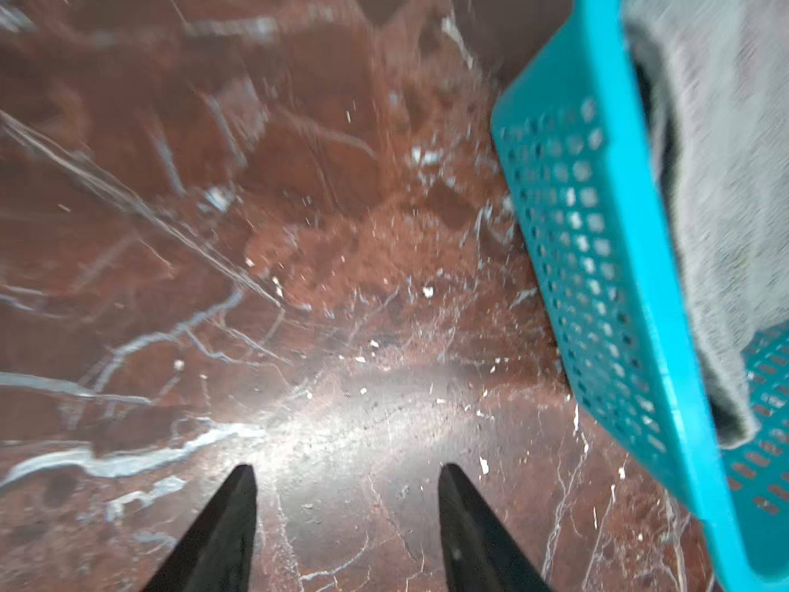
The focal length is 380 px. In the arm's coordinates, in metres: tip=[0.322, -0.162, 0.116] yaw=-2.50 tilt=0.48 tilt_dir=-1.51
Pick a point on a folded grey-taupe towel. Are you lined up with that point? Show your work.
Folded grey-taupe towel: pixel (776, 137)
Where the gripper would land: (284, 357)
Gap right in the image: about 0.254 m
Gap up in the image: about 0.108 m
Image right, in the arm's axes = (cos(yaw), sin(yaw)) = (cos(-2.50), sin(-2.50)) = (-0.801, -0.598)
Image up, in the arm's axes = (-sin(yaw), cos(yaw)) = (0.598, -0.801)
Move = gap right * image right + gap up * image up = 0.254 * (-0.801, -0.598) + 0.108 * (0.598, -0.801) = (-0.139, -0.238) m
Goal = tip + move = (0.322, -0.162) + (-0.139, -0.238) = (0.183, -0.400) m
Length of the move = sqrt((-0.139)^2 + (-0.238)^2) = 0.276 m
Lined up (within 0.02 m)? 0.276 >= 0.02, so no
